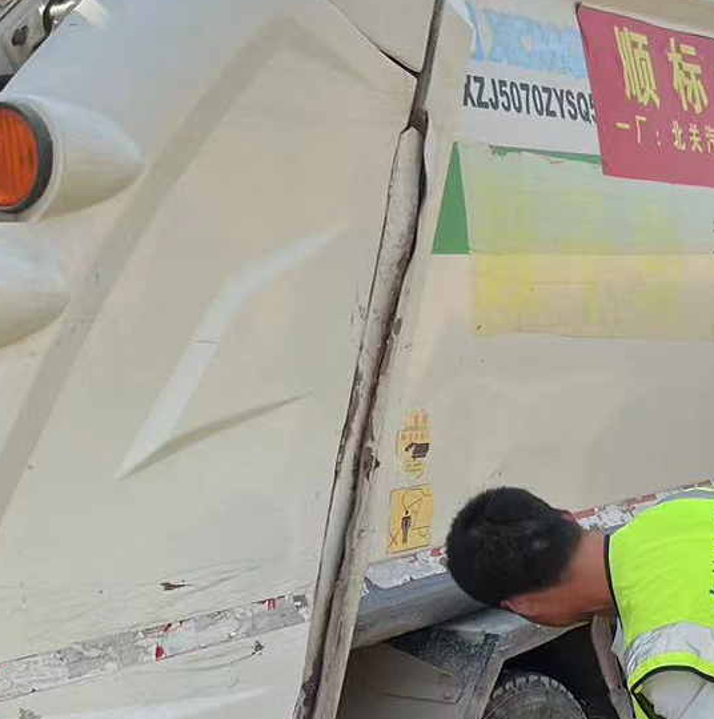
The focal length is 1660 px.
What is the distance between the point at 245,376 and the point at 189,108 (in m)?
0.46

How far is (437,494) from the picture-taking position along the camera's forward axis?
3521 millimetres

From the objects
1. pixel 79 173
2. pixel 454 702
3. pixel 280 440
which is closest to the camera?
pixel 79 173

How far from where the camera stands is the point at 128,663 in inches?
103

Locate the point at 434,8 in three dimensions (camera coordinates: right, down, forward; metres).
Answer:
(0.14, -0.65, 3.19)

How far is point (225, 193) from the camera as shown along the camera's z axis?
276 centimetres

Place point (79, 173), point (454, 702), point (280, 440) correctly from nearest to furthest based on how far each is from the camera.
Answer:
1. point (79, 173)
2. point (280, 440)
3. point (454, 702)

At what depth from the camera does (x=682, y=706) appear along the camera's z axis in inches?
112

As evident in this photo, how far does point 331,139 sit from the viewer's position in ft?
9.76

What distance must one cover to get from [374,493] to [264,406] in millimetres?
410

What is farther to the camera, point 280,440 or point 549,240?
point 549,240

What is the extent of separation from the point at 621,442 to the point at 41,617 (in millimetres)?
2126

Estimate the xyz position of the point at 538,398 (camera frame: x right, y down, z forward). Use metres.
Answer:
(0.41, 0.09, 3.88)

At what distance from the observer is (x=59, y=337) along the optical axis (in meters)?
2.47

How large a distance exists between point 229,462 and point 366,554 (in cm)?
46

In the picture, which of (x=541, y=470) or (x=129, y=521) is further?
(x=541, y=470)

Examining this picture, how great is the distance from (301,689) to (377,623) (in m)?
0.36

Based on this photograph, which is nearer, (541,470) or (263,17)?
(263,17)

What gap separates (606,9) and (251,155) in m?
1.76

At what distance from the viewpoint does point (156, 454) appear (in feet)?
8.73

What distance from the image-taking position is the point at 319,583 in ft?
10.0

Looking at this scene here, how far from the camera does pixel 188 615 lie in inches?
108

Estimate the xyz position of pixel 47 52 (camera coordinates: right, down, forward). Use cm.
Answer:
(-48, -48, 258)
